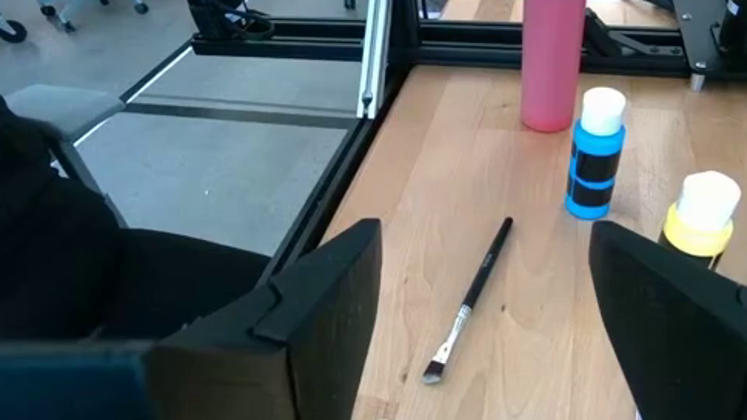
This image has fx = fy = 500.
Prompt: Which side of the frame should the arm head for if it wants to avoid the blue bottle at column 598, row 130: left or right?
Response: left

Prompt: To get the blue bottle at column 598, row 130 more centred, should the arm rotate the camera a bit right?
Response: yes

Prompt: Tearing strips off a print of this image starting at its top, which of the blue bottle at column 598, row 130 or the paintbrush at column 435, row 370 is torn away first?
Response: the blue bottle

